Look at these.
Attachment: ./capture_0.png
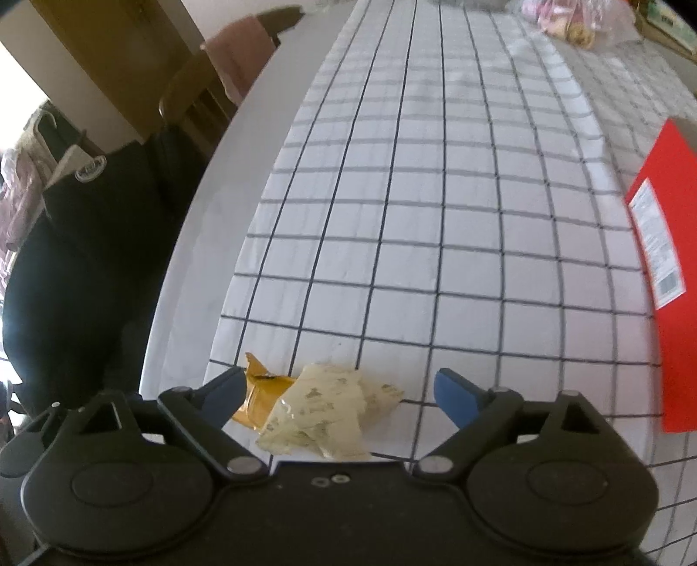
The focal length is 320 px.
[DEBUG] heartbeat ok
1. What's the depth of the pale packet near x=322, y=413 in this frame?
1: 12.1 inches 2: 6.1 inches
2: 6.1 inches
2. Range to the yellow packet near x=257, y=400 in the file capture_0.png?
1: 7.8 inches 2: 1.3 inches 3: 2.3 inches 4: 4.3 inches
1: 7.8 inches
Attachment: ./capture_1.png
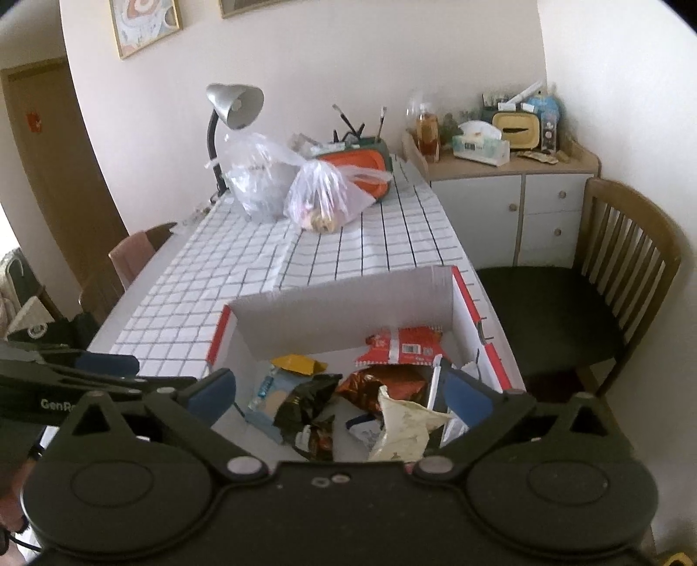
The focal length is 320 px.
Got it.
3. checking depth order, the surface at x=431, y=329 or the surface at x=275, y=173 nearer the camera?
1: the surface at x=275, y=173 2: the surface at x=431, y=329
2: the surface at x=431, y=329
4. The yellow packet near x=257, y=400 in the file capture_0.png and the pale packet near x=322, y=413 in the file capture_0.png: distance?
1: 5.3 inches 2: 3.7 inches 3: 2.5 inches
3: 2.5 inches
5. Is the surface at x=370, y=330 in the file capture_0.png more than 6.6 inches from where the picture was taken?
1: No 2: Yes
2: Yes
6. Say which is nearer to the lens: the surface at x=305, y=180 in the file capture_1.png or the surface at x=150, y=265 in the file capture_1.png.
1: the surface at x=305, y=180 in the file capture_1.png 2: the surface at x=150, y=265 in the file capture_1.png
1: the surface at x=305, y=180 in the file capture_1.png
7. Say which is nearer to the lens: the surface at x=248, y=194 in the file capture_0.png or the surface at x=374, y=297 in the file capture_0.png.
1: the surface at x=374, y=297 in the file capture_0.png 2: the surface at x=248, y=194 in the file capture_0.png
1: the surface at x=374, y=297 in the file capture_0.png
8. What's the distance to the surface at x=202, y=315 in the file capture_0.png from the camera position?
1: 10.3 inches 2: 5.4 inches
1: 10.3 inches
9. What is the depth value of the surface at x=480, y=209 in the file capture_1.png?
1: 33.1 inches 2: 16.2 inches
1: 33.1 inches
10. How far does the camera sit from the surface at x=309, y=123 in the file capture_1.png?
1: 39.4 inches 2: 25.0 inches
1: 39.4 inches
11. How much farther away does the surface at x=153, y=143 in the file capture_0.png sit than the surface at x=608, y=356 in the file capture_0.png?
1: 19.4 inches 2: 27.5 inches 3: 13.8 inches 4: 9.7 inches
3: 13.8 inches
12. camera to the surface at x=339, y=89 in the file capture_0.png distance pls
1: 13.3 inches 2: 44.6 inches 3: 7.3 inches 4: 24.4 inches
1: 13.3 inches
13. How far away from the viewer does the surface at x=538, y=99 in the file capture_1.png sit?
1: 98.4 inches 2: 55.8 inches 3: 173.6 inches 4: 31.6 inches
4: 31.6 inches
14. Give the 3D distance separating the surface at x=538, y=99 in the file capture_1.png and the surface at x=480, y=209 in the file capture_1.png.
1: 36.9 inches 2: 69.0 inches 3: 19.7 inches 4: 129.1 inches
3: 19.7 inches
